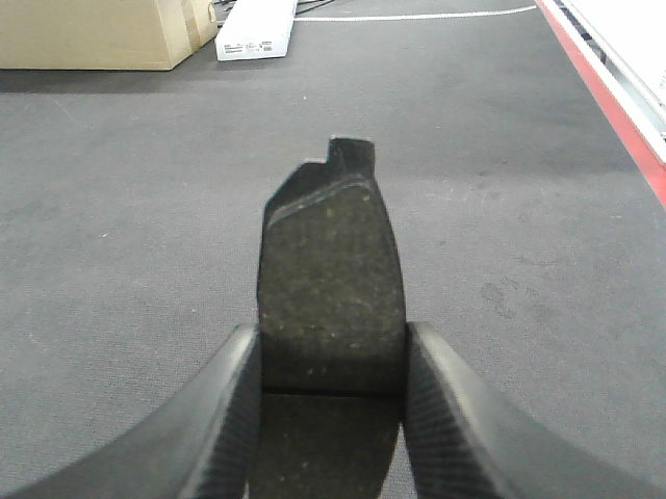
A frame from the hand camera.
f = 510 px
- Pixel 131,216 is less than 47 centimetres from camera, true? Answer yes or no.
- No
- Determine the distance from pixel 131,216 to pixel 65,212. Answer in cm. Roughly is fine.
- Best guess: 9 centimetres.
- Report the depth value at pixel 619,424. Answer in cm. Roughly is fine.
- Around 34 centimetres.
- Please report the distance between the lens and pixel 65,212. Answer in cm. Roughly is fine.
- About 62 centimetres from the camera.
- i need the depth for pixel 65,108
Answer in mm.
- The camera is 890 millimetres from pixel 65,108.
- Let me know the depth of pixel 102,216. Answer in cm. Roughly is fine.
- The depth is 60 centimetres.
